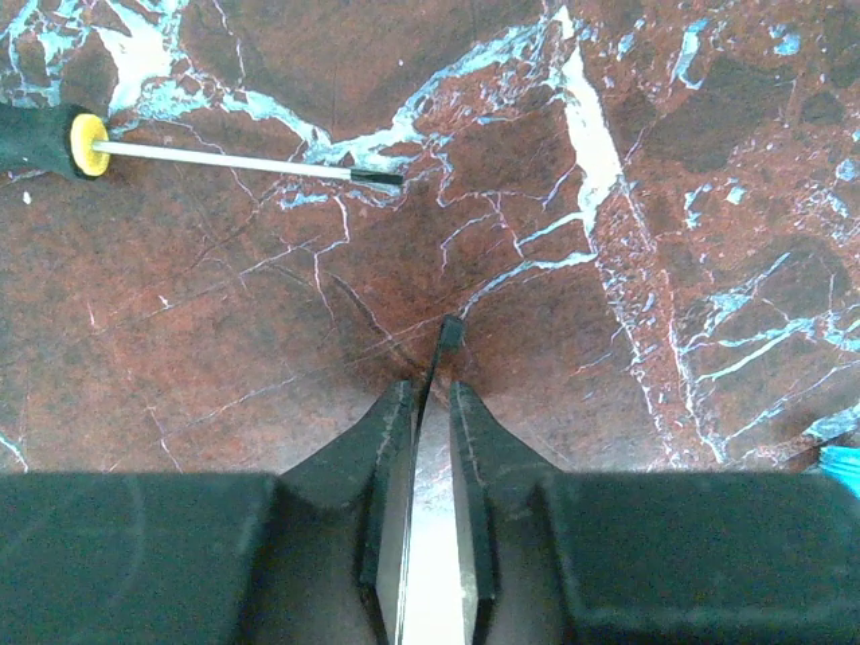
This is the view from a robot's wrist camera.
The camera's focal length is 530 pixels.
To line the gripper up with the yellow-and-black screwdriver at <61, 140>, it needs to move 3.1 inches to the left.
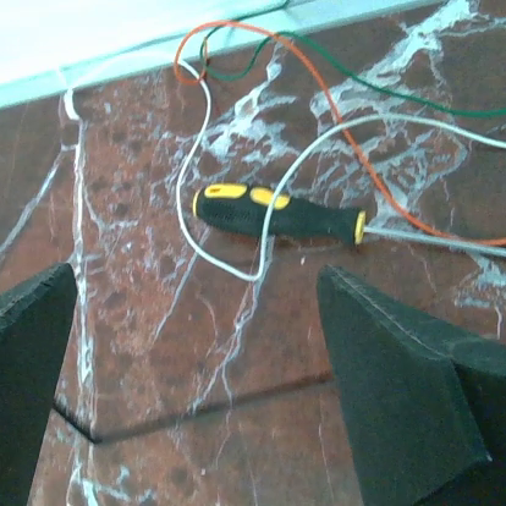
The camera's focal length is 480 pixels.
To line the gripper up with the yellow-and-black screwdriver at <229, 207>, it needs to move 0.8 inches to the right.
